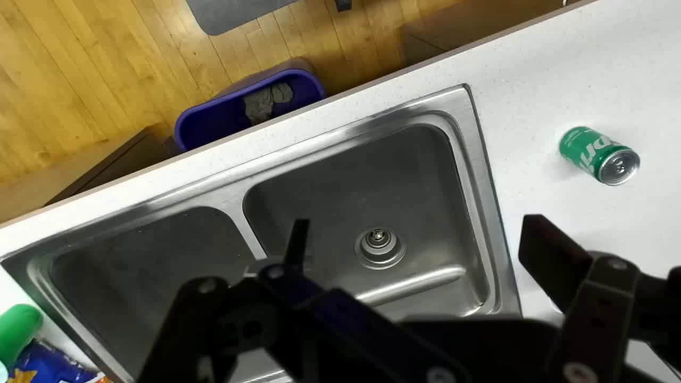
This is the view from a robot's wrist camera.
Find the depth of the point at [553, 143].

~60.5 centimeters

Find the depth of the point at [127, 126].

~150.5 centimeters

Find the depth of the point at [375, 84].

~58.1 centimeters

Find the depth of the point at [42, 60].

~138.5 centimeters

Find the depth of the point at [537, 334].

~9.3 centimeters

